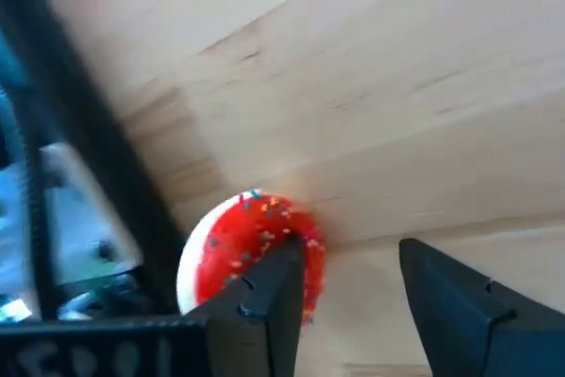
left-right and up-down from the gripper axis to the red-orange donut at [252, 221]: Left by 31 mm, then up by 15 mm.
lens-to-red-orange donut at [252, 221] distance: 95 mm.
